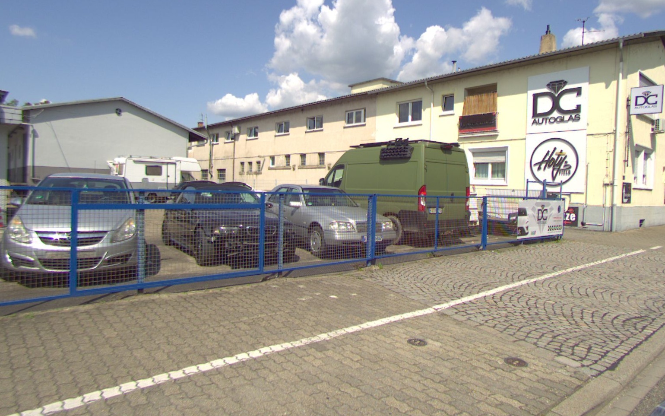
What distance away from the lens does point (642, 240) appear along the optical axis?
14.1 meters

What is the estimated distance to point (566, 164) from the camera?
18.3 meters

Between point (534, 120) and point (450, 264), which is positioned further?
point (534, 120)

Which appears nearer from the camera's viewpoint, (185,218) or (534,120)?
(185,218)

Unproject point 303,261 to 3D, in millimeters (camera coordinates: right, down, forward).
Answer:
(-562, 971, 8211)

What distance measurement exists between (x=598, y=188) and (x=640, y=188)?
231cm

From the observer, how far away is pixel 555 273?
7.77 meters

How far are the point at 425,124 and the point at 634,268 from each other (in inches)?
638

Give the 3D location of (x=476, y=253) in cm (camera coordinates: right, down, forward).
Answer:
(322, 98, 965)

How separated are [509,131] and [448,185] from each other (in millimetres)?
11297

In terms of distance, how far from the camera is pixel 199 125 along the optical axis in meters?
53.0

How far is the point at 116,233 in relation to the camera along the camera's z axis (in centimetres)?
574

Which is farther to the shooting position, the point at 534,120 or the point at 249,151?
the point at 249,151

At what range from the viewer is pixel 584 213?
1783cm

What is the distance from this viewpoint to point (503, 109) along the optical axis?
66.9ft

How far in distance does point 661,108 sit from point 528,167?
6.55 m

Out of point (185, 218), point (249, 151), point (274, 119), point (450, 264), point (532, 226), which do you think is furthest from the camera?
point (249, 151)

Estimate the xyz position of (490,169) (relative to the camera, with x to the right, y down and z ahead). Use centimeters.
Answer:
(779, -184, 2117)

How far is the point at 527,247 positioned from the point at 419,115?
15.1 metres

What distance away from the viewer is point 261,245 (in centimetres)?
608

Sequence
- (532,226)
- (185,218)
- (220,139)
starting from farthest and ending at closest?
(220,139) → (532,226) → (185,218)

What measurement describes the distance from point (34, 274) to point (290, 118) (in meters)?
29.2

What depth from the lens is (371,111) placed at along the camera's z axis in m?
26.9
